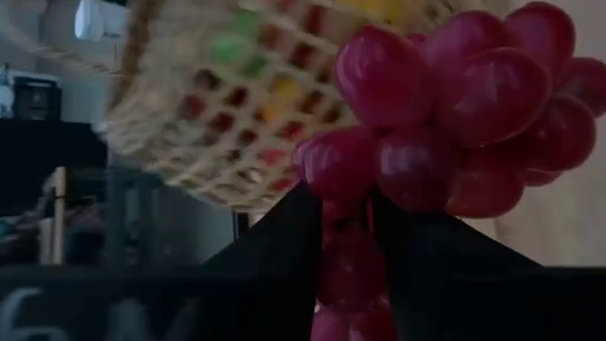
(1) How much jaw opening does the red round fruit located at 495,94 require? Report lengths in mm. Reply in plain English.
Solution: In reality, the red round fruit located at 495,94 is 22 millimeters wide.
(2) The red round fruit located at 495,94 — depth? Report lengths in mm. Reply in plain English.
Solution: From the lens, the red round fruit located at 495,94 is about 79 millimeters away.
